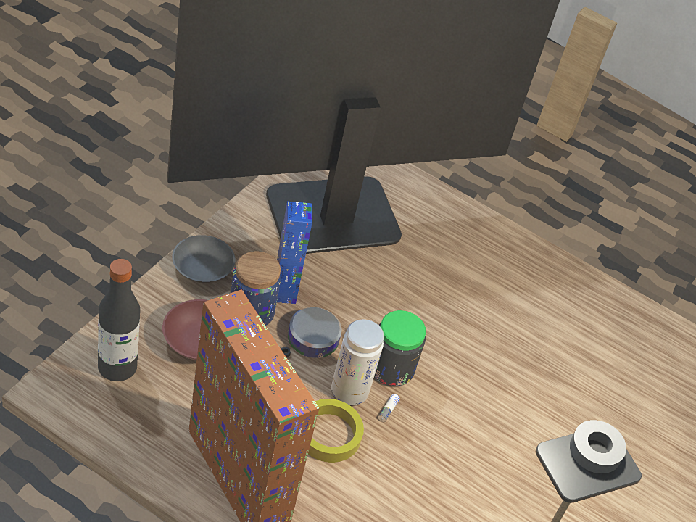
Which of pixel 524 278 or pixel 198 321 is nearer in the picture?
pixel 198 321

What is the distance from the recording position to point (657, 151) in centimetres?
380.2

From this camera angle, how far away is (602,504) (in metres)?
1.812

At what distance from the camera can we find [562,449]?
1.487 meters

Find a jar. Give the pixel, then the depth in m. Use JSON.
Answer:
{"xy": [258, 282], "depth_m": 1.849}

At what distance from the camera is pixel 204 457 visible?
1.746 meters

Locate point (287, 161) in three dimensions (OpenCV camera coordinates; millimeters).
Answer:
(-102, -168, 1994)

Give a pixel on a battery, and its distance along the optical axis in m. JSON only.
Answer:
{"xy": [388, 407], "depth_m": 1.852}

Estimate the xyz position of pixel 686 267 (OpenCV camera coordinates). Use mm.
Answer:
(986, 18, 3459)

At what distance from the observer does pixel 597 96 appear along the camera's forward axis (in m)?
3.945

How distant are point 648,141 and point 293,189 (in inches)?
78.84

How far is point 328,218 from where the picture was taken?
209.2cm

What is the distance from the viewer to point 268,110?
1896 millimetres

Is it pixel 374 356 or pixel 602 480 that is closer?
pixel 602 480

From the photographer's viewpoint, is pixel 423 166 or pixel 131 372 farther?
pixel 423 166

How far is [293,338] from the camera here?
1.900 meters

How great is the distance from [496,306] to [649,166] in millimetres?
1866

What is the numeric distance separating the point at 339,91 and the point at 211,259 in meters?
0.363

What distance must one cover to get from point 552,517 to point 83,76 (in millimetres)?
2323
